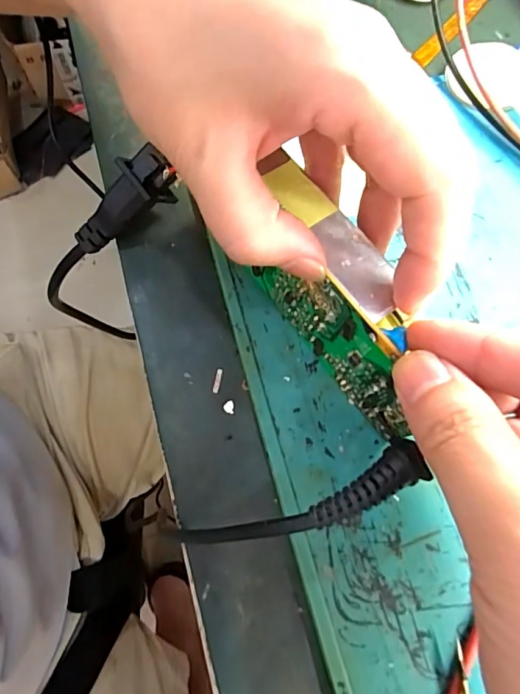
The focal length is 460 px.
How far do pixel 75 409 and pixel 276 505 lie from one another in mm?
308

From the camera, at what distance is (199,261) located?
0.724 ft

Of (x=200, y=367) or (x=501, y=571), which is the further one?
(x=200, y=367)

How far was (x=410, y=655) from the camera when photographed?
182 mm

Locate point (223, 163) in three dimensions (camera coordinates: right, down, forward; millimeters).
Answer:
(-11, -55, 131)

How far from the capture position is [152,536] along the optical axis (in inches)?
35.41

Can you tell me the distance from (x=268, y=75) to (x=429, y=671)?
200mm

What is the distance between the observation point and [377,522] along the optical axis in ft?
0.633

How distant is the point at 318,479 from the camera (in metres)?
0.196

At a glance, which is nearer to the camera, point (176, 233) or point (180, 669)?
point (176, 233)

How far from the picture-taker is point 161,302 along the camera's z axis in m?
0.215

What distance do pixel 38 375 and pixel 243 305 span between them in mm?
307

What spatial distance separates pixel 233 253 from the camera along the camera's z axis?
0.143 m

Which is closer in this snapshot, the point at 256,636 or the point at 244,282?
the point at 256,636

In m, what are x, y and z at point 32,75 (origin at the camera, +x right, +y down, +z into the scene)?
(-0.565, -0.673, 1.017)

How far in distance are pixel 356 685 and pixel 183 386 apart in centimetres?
12.0

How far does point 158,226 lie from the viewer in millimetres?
224

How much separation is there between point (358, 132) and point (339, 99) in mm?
10

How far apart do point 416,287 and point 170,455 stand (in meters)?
0.117

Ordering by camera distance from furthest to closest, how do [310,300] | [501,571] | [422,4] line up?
[422,4] > [310,300] > [501,571]

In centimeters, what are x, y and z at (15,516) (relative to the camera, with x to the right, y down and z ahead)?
(-16.3, 10.8, 31.5)

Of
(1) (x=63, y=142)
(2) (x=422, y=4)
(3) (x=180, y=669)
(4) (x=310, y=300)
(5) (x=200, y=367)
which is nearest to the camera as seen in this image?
(4) (x=310, y=300)

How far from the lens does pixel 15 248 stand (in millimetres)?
1035
